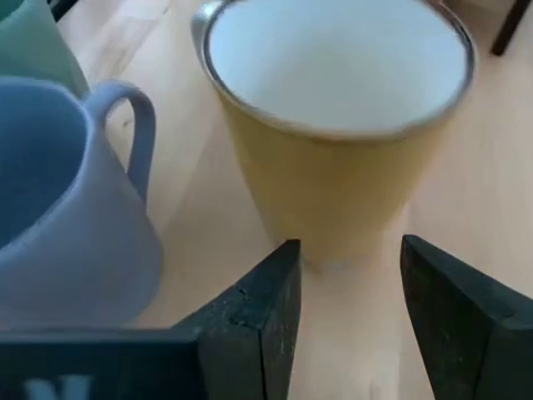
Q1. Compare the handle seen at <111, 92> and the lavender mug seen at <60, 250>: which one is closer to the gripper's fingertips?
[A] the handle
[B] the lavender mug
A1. B

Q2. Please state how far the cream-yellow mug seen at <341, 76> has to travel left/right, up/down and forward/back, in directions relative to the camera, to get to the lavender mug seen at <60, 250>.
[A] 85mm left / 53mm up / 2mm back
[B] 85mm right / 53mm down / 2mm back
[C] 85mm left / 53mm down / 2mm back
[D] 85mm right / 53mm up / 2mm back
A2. C

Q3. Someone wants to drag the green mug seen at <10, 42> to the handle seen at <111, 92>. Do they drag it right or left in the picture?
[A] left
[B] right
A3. B

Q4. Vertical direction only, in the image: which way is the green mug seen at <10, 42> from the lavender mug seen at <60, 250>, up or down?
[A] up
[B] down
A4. A

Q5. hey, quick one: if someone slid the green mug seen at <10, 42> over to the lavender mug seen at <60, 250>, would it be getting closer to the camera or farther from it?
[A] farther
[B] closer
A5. B

